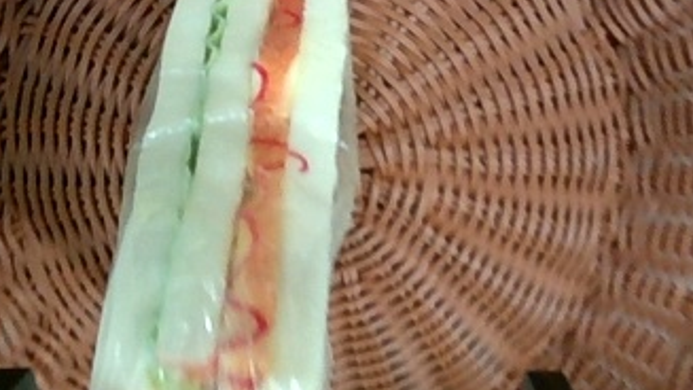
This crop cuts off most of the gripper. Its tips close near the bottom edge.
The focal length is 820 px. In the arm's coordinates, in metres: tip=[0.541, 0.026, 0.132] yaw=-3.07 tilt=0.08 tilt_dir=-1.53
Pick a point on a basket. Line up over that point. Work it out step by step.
Basket: pixel (583, 134)
Where the gripper would land: (288, 363)
Offset right in the picture ≈ 0.093 m
Offset up in the picture ≈ 0.036 m
Picture right, in the arm's axes = (cos(yaw), sin(yaw)) = (cos(-3.07), sin(-3.07)) = (-0.997, -0.072)
Picture up, in the arm's axes = (-sin(yaw), cos(yaw)) = (0.072, -0.997)
Move = offset right × picture right + offset up × picture up = 0.093 × (-0.997, -0.072) + 0.036 × (0.072, -0.997) = (-0.090, -0.043) m
Goal = tip + move = (0.541, 0.026) + (-0.090, -0.043) = (0.451, -0.017) m
Distance to move = √((-0.090)² + (-0.043)²) = 0.100 m
Lined up before the move (within 0.02 m)? 0.100 ≥ 0.02, so no
